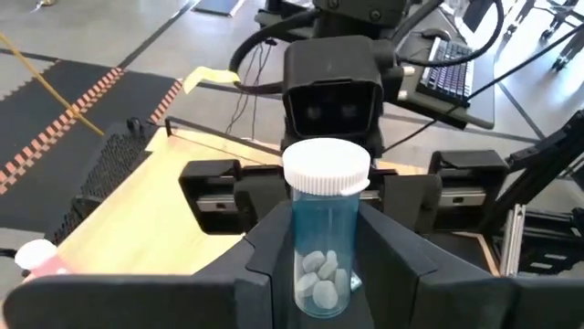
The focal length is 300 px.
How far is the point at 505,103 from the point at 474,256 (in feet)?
9.619

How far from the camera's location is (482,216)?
0.174 m

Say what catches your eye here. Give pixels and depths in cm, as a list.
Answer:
- teal medicine bottle [324,228]: 9.0 cm

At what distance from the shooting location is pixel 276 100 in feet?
7.744

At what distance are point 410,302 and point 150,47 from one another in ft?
10.189

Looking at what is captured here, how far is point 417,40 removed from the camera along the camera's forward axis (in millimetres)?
1166

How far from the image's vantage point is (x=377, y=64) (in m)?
0.155

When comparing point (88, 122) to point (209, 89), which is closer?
point (88, 122)

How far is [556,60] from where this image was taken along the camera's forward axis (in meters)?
3.597

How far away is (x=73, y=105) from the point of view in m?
1.974

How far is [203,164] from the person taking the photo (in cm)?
17.2

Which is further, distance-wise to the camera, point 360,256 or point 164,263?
point 164,263

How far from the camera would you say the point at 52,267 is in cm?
28.0

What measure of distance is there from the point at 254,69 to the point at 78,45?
1.507 meters

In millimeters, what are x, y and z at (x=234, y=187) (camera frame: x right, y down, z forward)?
(-34, 11, 168)

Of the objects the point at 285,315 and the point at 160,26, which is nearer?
the point at 285,315

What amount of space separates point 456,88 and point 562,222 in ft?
1.449

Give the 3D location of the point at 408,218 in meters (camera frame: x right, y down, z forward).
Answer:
(0.057, 0.026, 0.148)
